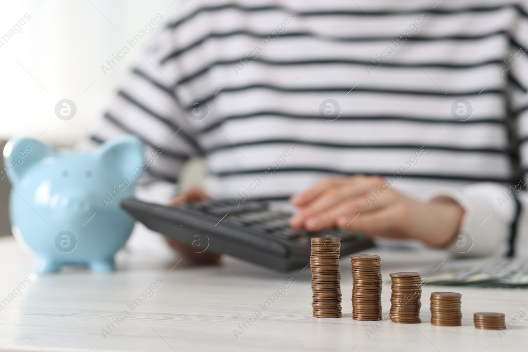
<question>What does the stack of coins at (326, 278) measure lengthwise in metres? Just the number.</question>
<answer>0.046</answer>
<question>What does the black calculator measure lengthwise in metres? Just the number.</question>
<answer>0.181</answer>
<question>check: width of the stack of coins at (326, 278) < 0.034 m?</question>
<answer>yes</answer>
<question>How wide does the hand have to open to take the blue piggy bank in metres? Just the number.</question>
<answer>0.098</answer>
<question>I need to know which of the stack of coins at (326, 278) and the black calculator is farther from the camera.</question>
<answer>black calculator</answer>
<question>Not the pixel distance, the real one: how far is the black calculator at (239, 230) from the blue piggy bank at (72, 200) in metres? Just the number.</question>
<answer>0.133</answer>
